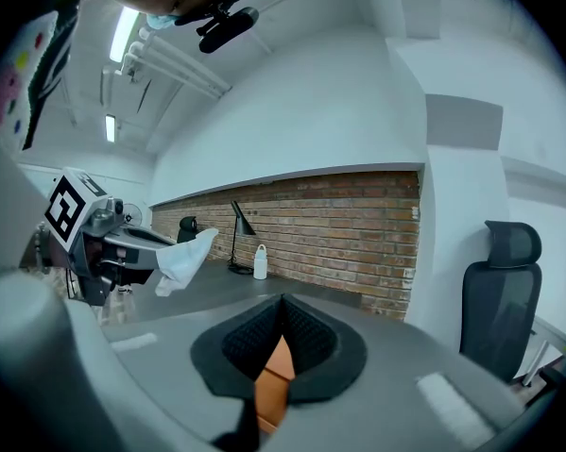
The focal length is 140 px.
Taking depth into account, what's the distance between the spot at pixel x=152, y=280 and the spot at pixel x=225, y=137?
About 1.413 m apart.

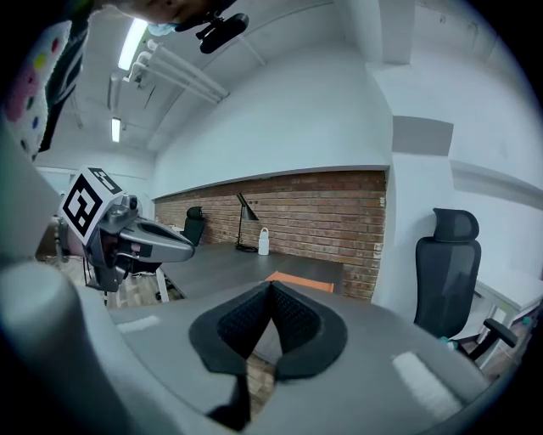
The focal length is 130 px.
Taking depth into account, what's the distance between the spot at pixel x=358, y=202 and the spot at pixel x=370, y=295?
About 0.720 m apart.

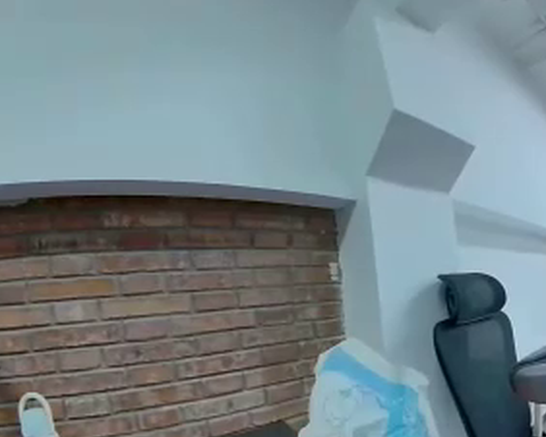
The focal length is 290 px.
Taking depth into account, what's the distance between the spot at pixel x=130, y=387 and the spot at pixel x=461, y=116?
About 1.392 m apart.

